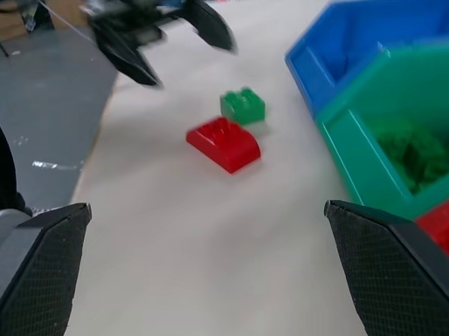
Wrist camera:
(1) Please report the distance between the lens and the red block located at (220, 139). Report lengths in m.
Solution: ~0.279 meters
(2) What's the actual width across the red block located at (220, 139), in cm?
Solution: ~3.7 centimeters
